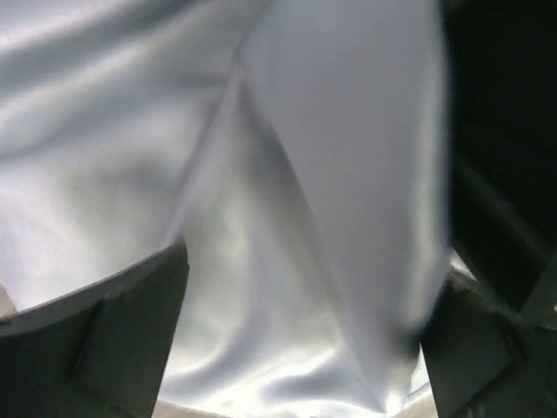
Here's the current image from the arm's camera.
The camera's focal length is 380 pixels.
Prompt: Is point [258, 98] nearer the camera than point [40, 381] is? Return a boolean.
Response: false

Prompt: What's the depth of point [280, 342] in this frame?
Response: 0.199m

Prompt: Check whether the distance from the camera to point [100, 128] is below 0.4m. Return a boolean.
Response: true

